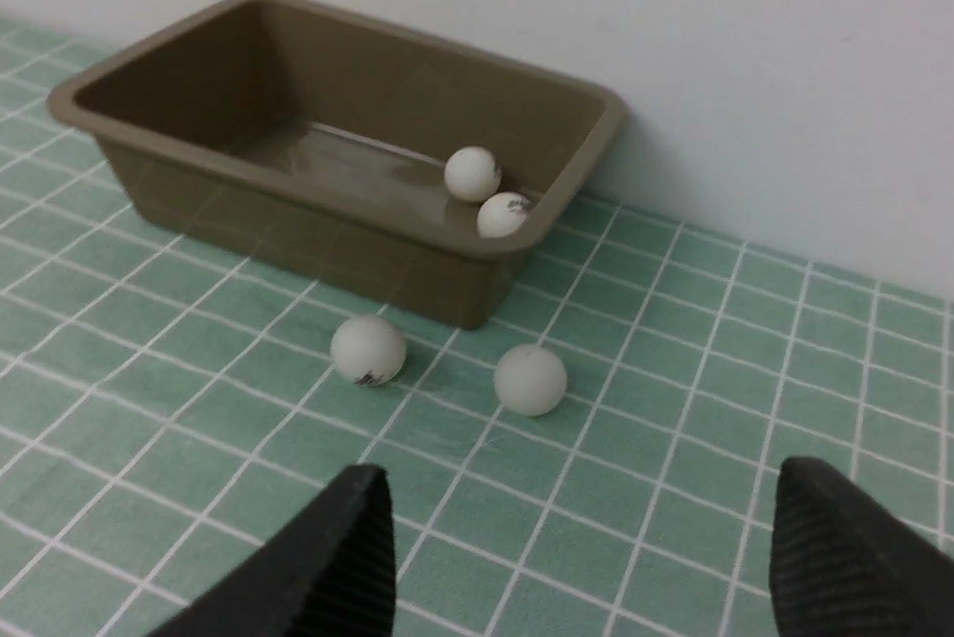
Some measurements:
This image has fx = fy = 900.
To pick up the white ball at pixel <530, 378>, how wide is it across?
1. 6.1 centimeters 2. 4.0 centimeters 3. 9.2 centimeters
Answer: 2.
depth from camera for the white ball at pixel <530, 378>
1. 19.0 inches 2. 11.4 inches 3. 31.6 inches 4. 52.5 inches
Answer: 1.
